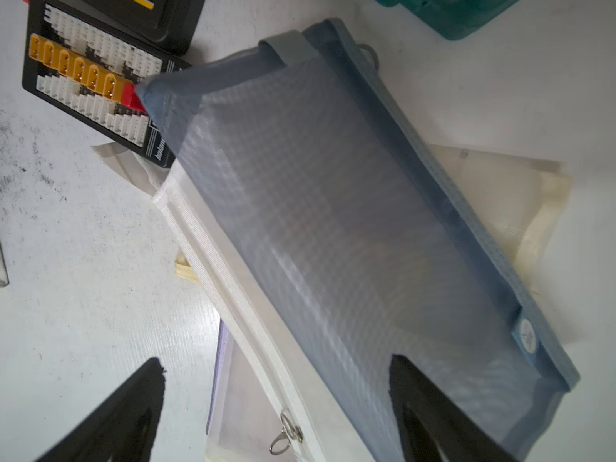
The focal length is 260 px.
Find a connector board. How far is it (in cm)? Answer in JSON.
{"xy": [86, 63], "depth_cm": 17.7}
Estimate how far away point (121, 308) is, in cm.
24.8
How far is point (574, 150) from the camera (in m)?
0.139
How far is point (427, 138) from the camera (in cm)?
15.5
